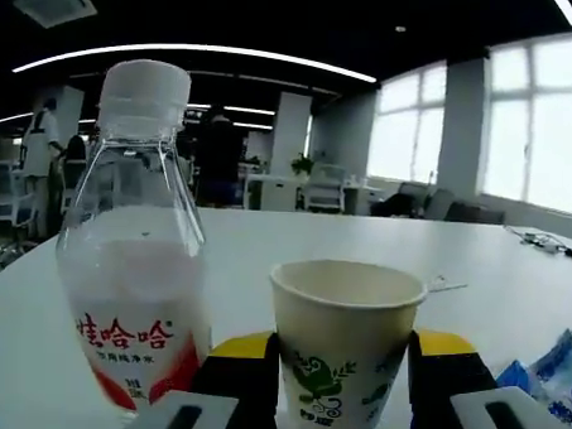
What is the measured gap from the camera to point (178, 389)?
0.071m

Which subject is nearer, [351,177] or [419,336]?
[419,336]

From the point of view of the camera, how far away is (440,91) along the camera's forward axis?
9.340 feet

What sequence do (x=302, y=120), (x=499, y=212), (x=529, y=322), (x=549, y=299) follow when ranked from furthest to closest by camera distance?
(x=302, y=120) > (x=499, y=212) > (x=549, y=299) > (x=529, y=322)

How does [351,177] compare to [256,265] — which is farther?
[351,177]

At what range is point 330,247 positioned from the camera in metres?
0.519

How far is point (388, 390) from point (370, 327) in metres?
0.047

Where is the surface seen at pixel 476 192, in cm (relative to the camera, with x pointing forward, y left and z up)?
(226.1, -195.9, 24.8)

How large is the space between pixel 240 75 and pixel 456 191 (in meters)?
4.453

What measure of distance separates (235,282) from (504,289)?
1.392 feet

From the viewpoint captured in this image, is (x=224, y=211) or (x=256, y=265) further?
(x=224, y=211)

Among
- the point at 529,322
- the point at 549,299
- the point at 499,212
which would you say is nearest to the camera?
the point at 529,322

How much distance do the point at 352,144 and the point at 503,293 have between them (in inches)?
197.54

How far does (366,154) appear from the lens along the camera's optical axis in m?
4.496

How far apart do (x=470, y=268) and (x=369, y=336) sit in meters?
0.487

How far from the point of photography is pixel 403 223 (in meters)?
0.865

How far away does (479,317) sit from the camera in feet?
0.809

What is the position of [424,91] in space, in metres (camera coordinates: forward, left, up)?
(3.131, -1.888, 1.785)

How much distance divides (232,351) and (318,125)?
21.817 ft

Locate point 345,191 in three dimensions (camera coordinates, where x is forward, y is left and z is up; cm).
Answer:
(334.9, -75.4, 30.0)

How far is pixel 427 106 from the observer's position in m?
3.089

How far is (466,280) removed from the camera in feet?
1.203

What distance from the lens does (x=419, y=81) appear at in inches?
126.80
